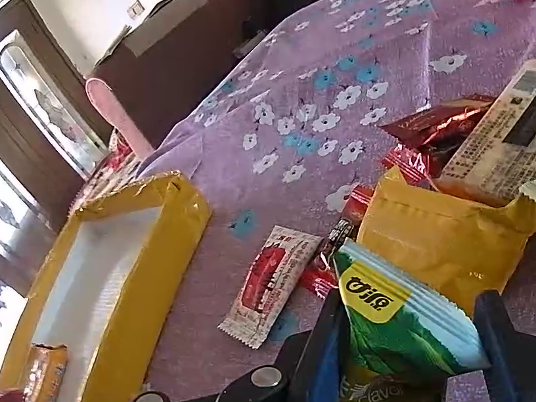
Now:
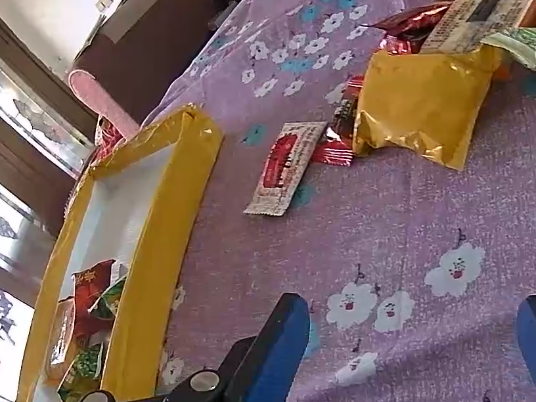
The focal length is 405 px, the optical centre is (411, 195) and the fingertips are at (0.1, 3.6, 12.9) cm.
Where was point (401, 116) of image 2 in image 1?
[408, 269]
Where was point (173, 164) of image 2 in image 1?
[154, 237]
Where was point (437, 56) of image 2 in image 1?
[460, 199]
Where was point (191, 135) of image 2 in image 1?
[174, 211]
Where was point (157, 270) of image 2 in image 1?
[127, 355]
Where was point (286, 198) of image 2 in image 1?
[264, 328]
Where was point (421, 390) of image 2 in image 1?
out of view
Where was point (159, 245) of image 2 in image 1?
[131, 325]
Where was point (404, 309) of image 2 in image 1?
out of view
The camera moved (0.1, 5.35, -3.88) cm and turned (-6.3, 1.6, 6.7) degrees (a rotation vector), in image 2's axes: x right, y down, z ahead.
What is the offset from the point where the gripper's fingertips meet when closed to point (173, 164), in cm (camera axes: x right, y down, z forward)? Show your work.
In image 1: (154, 237)
Lens distortion: too large to triangulate
Depth ≈ 26.6 cm
Right of the camera ≈ -17.9 cm
Down from the camera ≈ -2.3 cm
Offset = (right, down, depth) - fingertips = (-17.9, -2.3, 26.6) - (0.1, 3.6, 12.9) = (-18.0, -5.9, 13.7) cm
Between the fingers? no
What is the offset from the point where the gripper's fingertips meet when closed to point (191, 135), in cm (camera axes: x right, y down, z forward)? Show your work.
In image 1: (174, 211)
Lens distortion: too large to triangulate
Depth ≈ 29.2 cm
Right of the camera ≈ -17.9 cm
Down from the camera ≈ -4.9 cm
Offset = (right, down, depth) - fingertips = (-17.9, -4.9, 29.2) - (0.1, 3.6, 12.9) = (-18.0, -8.5, 16.3) cm
Between the fingers? no
